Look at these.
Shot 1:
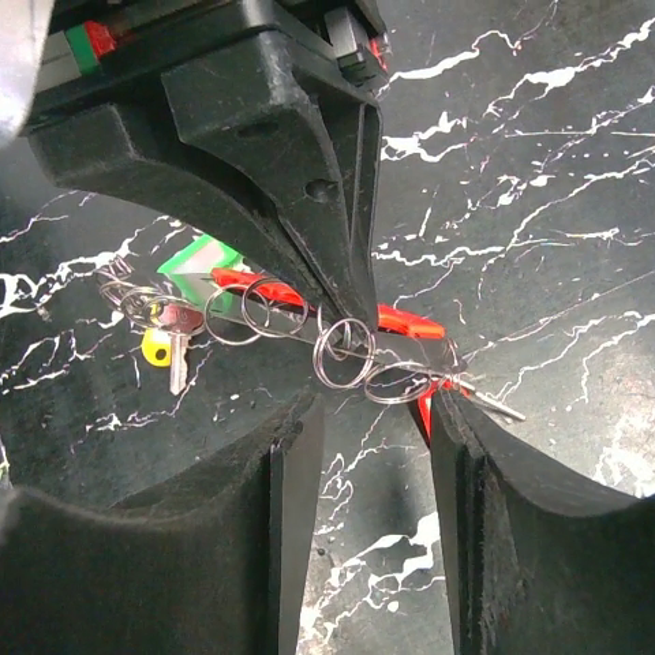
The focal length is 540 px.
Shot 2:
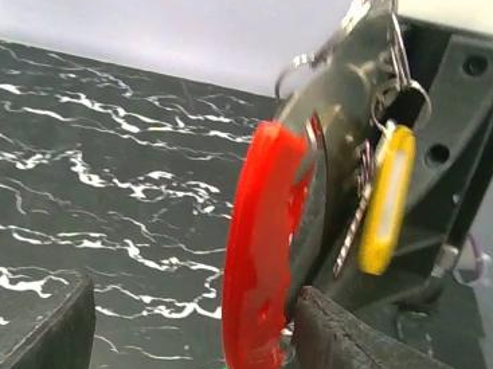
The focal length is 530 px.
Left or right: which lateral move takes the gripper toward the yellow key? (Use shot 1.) left
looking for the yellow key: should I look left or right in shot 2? right
